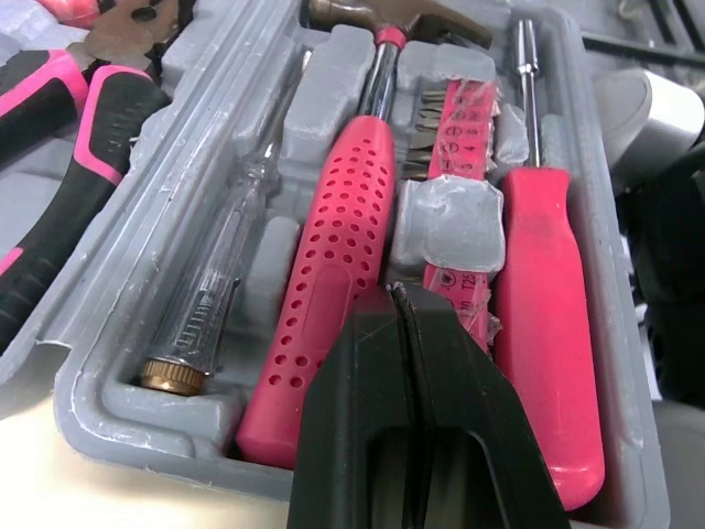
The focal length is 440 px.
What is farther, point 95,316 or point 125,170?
point 125,170

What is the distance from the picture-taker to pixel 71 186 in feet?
0.366

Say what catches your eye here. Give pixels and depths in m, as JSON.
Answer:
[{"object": "hammer", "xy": [340, 252], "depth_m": 0.111}, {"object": "red screwdriver", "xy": [539, 332], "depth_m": 0.101}]

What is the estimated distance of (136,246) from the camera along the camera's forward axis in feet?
0.334

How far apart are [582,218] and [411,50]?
89 mm

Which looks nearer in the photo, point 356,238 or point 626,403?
point 626,403

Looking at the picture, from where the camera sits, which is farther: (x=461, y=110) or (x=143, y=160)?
(x=461, y=110)

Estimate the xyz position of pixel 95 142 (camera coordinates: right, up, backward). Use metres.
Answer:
(-0.072, 0.033, -0.119)

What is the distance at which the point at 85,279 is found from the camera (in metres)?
0.094

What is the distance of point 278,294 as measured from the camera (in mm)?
109

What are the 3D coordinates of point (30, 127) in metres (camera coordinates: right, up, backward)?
(-0.099, 0.042, -0.131)

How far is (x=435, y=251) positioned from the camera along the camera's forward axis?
11.5cm

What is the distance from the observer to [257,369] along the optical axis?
4.14 inches

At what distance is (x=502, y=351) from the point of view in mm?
104

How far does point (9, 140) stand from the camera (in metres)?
0.128

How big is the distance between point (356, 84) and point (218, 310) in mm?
92

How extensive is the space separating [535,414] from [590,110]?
0.121 m

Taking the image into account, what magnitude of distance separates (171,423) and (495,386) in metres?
0.062
